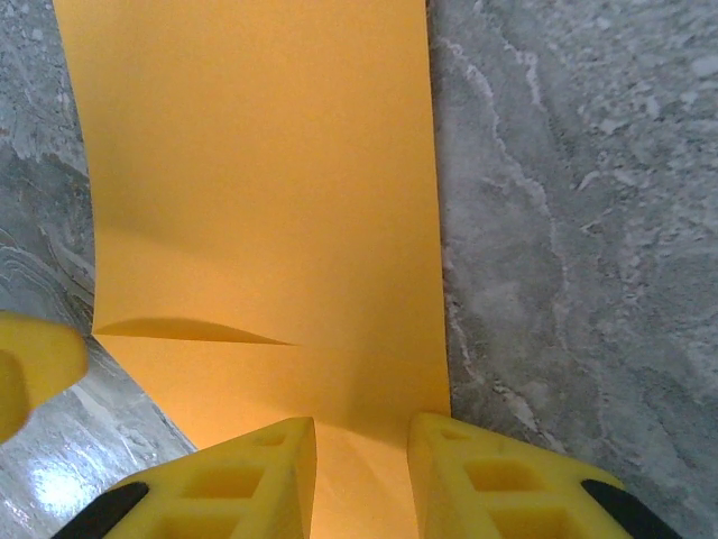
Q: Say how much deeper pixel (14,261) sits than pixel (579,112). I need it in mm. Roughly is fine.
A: The extra depth of pixel (14,261) over pixel (579,112) is 78 mm.
